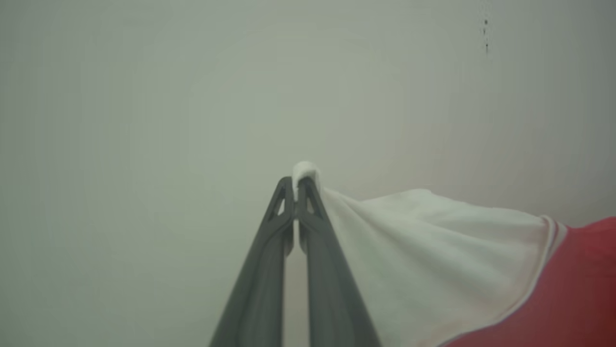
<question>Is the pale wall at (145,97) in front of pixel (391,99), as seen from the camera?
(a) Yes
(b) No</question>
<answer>a</answer>
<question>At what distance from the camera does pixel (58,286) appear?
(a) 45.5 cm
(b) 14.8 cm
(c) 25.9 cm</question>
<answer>c</answer>
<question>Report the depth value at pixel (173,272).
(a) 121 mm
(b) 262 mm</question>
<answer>b</answer>
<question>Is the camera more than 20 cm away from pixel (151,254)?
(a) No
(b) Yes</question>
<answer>b</answer>
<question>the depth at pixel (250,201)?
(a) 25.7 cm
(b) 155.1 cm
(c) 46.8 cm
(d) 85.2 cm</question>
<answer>a</answer>
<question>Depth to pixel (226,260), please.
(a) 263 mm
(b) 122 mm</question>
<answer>a</answer>
